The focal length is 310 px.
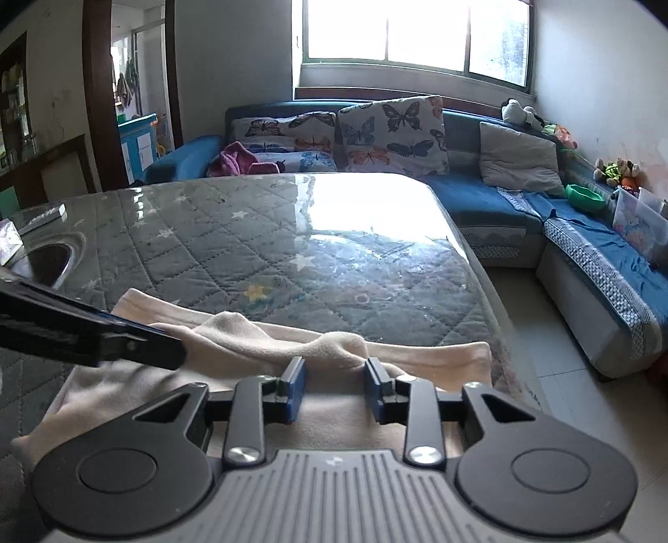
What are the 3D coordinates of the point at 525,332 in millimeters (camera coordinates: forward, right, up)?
(1148, 823, -184)

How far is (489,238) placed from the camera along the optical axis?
52.35 inches

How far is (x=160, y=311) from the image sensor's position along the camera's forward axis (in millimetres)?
215

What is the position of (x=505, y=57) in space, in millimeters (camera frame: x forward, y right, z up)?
(1920, 1578, 2136)

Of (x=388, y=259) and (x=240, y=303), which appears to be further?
(x=388, y=259)

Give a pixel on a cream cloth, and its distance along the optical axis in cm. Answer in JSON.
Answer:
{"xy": [418, 364], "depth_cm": 16.8}

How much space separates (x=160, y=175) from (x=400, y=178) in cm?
111.7

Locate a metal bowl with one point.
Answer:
(46, 259)

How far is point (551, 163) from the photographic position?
1562mm

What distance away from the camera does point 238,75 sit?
5.116 feet

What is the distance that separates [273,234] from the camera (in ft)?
1.14

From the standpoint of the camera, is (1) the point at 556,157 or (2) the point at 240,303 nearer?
(2) the point at 240,303

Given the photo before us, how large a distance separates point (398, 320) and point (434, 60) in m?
2.82

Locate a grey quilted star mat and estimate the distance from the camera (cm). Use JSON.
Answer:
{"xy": [251, 234], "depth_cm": 34.8}

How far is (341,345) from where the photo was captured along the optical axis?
0.16 metres

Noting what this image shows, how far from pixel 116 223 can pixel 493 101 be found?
289.7cm

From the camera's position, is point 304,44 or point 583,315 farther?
point 304,44

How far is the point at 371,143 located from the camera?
1611 millimetres

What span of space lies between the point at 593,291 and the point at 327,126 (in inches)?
62.75

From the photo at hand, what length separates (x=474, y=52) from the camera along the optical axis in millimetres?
1940

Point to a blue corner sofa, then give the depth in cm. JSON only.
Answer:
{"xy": [480, 196], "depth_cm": 140.6}
